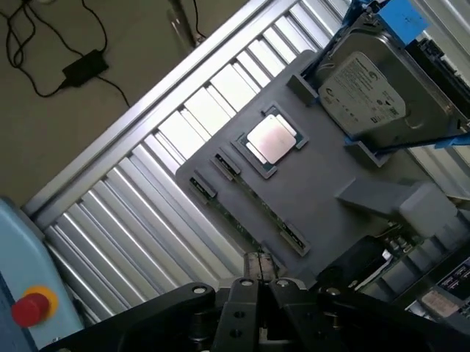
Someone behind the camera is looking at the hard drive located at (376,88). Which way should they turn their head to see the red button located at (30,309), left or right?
left

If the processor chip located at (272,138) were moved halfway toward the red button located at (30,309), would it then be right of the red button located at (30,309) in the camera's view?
yes

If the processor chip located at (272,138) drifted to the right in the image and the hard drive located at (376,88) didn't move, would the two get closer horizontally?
yes

